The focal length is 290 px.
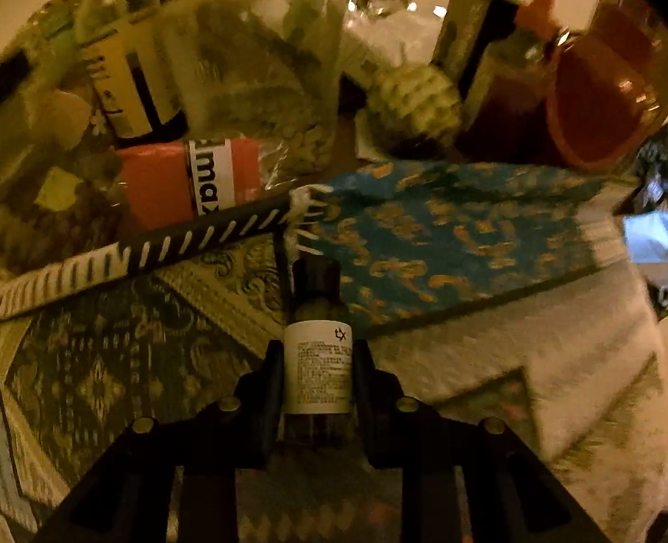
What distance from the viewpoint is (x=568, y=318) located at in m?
0.141

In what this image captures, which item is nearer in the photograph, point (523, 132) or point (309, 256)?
point (309, 256)

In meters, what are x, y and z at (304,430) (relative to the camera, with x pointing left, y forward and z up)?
(0.011, 0.098, -0.060)

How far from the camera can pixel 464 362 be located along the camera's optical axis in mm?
127

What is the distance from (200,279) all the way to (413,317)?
11.5 cm

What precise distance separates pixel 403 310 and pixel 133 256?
127 millimetres

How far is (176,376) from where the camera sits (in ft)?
0.399

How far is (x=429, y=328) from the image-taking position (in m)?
0.137

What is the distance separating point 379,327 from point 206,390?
0.090 metres

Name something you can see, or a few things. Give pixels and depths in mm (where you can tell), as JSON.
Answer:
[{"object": "small dark bottle", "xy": [317, 374], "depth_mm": 104}, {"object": "clear bag", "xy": [262, 90]}, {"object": "knobbly pale ball", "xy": [413, 100], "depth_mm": 148}, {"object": "labelled bottle", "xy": [130, 81], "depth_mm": 128}, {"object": "orange pack", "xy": [163, 180]}]

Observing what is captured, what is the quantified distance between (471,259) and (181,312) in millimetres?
163

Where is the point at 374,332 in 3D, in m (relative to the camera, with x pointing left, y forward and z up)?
(-0.020, 0.138, -0.029)

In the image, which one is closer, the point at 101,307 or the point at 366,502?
the point at 366,502

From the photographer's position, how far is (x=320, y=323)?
0.368 feet

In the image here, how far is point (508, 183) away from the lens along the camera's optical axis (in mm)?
149

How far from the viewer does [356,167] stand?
184mm

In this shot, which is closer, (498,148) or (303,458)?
(303,458)

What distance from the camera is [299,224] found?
14.5cm
